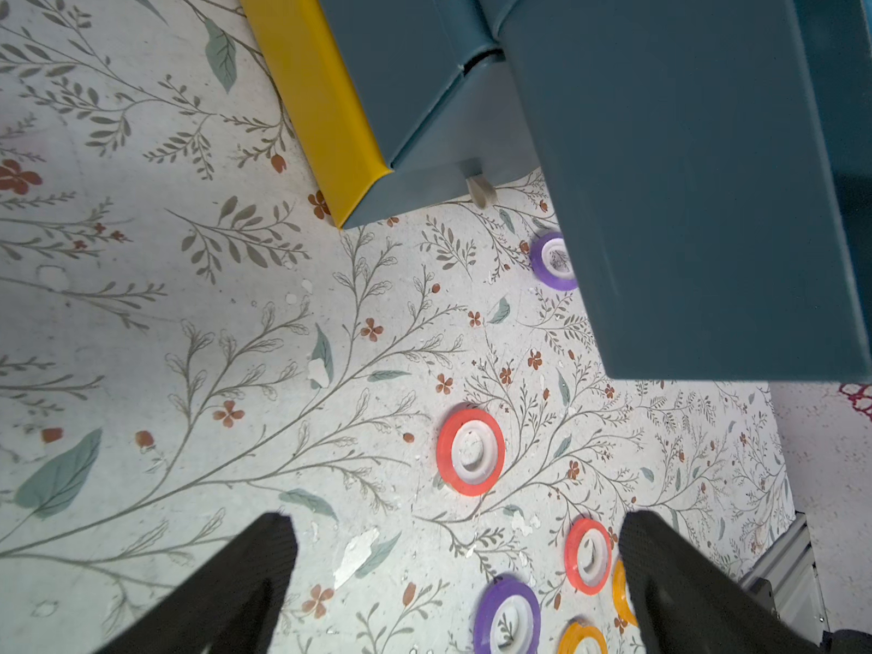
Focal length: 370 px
In this picture, the purple tape roll @ (509,591) is left of the gripper or right? Tell me briefly. -> right
how far the yellow strip @ (291,29) from gripper fingers
(Unit: cm) Tell me briefly. -> It's 22.1 centimetres.
Estimate depth: the purple tape roll @ (509,591). (Unit: cm) Tell me briefly. -> 25.8 centimetres, roughly.
What vertical jog, in the tool frame, puts the fingertips in line with the purple tape roll @ (509,591) (cm)? Tell me briefly. -> Go 18.7 centimetres down.
